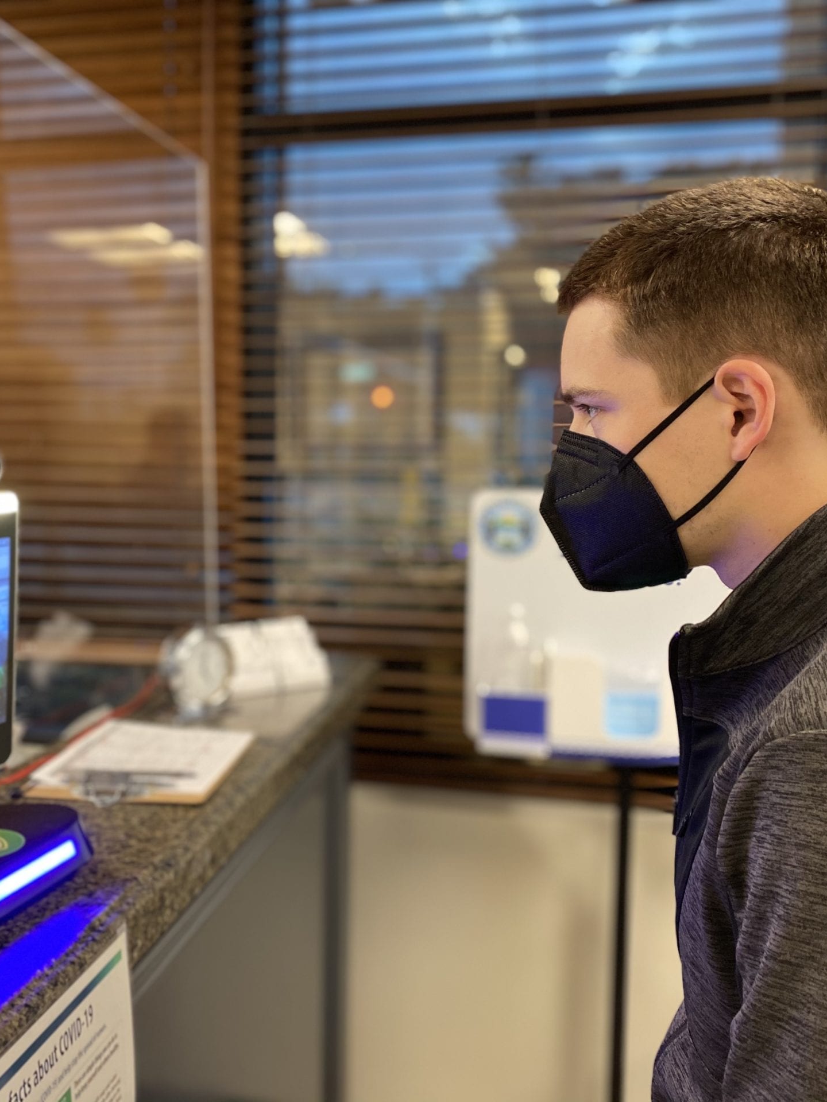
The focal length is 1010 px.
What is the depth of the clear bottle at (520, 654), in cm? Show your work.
Edges: (522, 603), (514, 694)
Physical span ≈ 19.0 cm
Span in the image = sqrt((522 - 514)^2 + (694 - 603)^2) = 91 px
Depth = focal length * physical span / span in the image = 1010 * 19.0 / 91 = 210.9 cm
